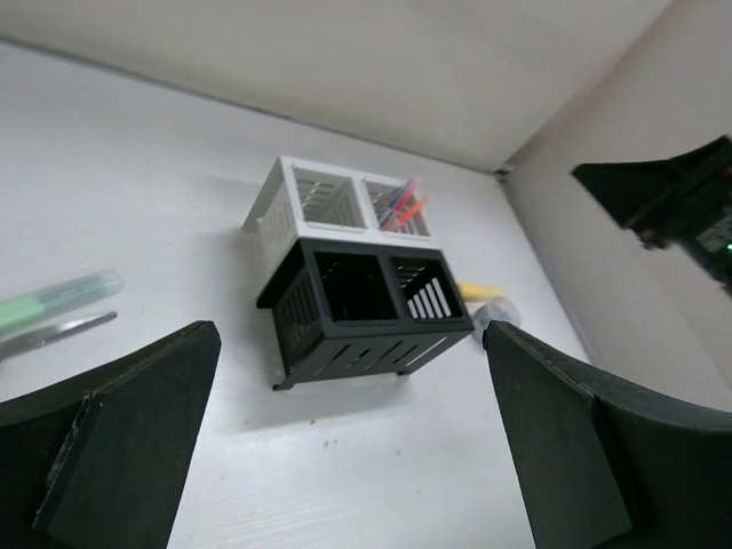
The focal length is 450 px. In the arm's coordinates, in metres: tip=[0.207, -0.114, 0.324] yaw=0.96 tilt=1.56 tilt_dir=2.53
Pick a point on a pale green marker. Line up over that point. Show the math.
Pale green marker: at (21, 311)
Spot straight below the gripper: (174, 510)
Gap right in the picture ≈ -0.163 m
Gap up in the picture ≈ 0.134 m
Picture right, in the arm's axes = (cos(yaw), sin(yaw)) = (cos(0.96), sin(0.96)) = (0.574, 0.819)
Picture up, in the arm's axes = (-sin(yaw), cos(yaw)) = (-0.819, 0.574)
Move = gap right × picture right + gap up × picture up = -0.163 × (0.574, 0.819) + 0.134 × (-0.819, 0.574) = (-0.203, -0.057) m
Goal = tip + move = (0.207, -0.114) + (-0.203, -0.057) = (0.004, -0.171) m
Distance to move = √((-0.203)² + (-0.057)²) = 0.211 m
Lined up already (within 0.02 m)? 0.211 ≥ 0.02, so no
